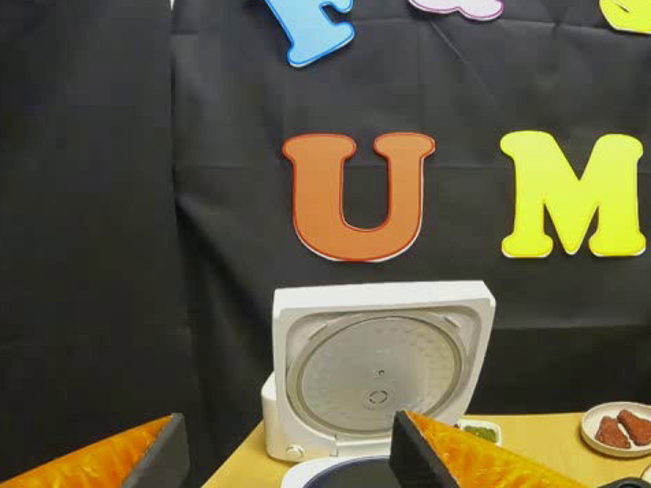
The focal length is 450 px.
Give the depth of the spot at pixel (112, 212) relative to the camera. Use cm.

From the viewpoint of this photo, the spot at pixel (112, 212) is 75.3 centimeters away.

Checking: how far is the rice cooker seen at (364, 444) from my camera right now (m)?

Measured from the camera, the rice cooker seen at (364, 444) is 0.473 meters away.

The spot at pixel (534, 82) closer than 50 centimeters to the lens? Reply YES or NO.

NO

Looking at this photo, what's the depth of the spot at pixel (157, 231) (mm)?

The distance from the camera to the spot at pixel (157, 231) is 858 millimeters.

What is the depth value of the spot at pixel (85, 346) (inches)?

Seen from the camera, the spot at pixel (85, 346) lies at a depth of 27.2 inches.

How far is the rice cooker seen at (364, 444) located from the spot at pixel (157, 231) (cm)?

Between the rice cooker seen at (364, 444) and the spot at pixel (157, 231), the distance is 62.9 centimeters.

